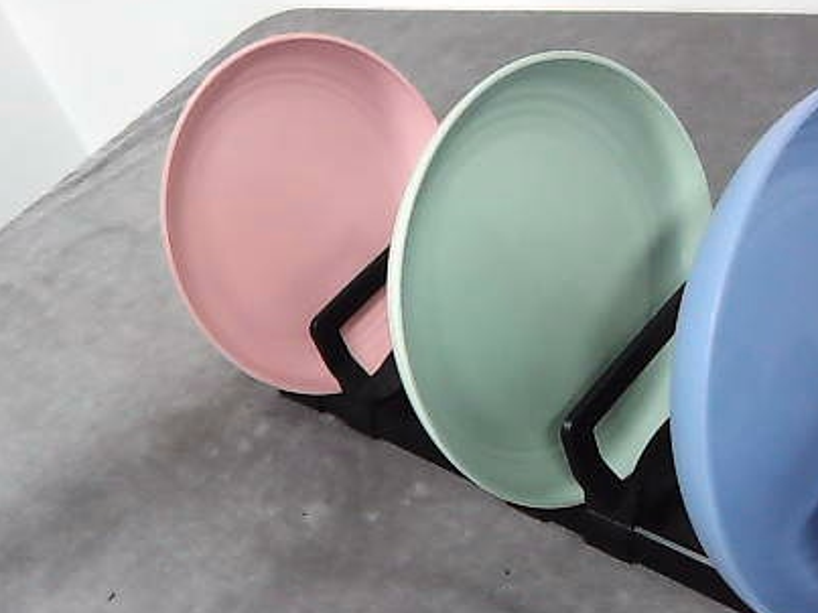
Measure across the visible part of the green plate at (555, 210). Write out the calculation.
True size ~ 18.9 cm
Edges: (445, 450), (622, 67)
Size in pixels = sqrt((622 - 445)**2 + (450 - 67)**2) = 422 px
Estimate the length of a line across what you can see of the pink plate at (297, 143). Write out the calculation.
True size ~ 18.8 cm
Edges: (222, 351), (338, 39)
Size in pixels = sqrt((338 - 222)**2 + (351 - 39)**2) = 333 px
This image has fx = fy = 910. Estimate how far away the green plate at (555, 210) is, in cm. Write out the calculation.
Distance from the camera = focal length * true size / size in pixels = 910 * 18.9 / 422 = 40.8 cm
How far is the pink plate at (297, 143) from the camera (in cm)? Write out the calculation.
Distance from the camera = focal length * true size / size in pixels = 910 * 18.8 / 333 = 51.4 cm
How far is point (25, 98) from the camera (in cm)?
159.0
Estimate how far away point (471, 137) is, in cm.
38.5
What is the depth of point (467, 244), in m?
0.399
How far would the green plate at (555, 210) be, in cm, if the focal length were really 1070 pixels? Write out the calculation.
Distance from the camera = focal length * true size / size in pixels = 1070 * 18.9 / 422 = 47.9 cm
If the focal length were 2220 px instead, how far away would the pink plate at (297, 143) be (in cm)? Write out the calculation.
Distance from the camera = focal length * true size / size in pixels = 2220 * 18.8 / 333 = 125.3 cm
